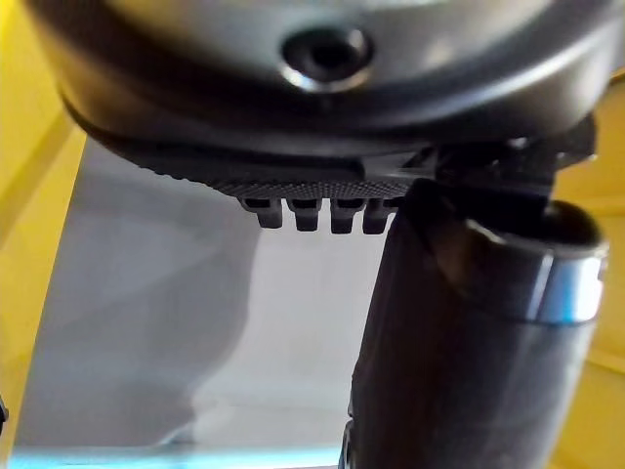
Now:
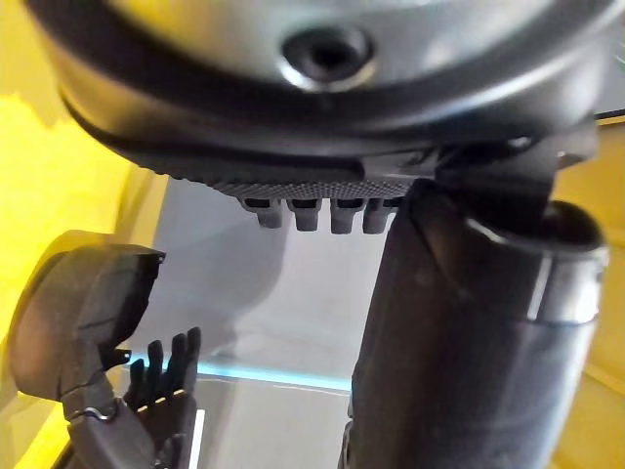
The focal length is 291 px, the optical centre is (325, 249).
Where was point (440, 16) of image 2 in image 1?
moved
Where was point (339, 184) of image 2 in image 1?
on the gripper
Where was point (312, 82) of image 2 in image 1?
moved
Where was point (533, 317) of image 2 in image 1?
moved
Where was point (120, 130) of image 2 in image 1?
on the gripper
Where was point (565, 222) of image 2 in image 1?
on the gripper
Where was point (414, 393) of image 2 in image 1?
on the gripper
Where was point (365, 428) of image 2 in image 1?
on the gripper
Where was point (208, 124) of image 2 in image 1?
on the gripper
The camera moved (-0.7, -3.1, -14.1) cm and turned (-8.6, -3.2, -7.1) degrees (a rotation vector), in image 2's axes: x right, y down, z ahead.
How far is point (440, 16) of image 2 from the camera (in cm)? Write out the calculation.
Same point in image 1: it moved, so can't triangulate
Depth by eye: about 4.0 cm
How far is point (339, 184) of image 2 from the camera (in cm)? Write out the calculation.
Same point in image 1: it moves with the camera, so can't triangulate
Depth by eye: about 7.2 cm
